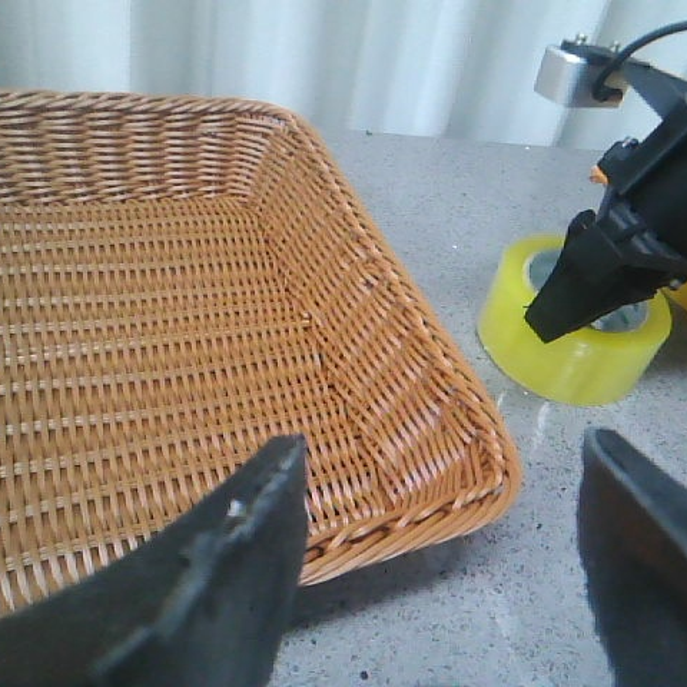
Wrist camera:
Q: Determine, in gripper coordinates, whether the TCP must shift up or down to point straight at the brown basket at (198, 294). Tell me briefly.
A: Move down.
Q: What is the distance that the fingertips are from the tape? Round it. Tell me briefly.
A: Something like 28 centimeters.
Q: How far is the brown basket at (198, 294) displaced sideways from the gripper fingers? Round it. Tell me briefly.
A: That's 13 centimeters left.
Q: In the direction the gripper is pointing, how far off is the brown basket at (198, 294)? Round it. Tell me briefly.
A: Still 26 centimeters.
